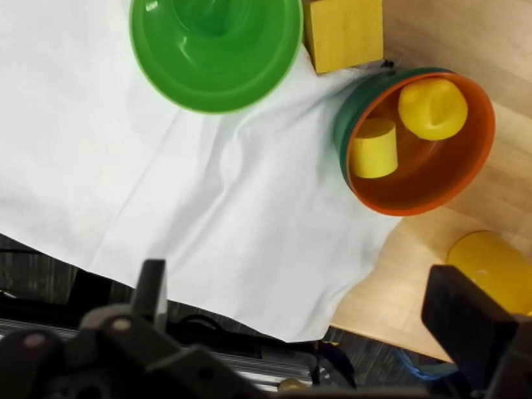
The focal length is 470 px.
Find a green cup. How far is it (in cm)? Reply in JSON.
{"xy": [214, 46], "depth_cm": 31.2}
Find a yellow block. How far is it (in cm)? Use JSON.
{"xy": [343, 21], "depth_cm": 34.2}
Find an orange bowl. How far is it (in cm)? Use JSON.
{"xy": [440, 165], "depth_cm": 42.7}
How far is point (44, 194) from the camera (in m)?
0.444
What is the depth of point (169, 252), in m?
0.483
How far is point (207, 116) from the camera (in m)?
0.416
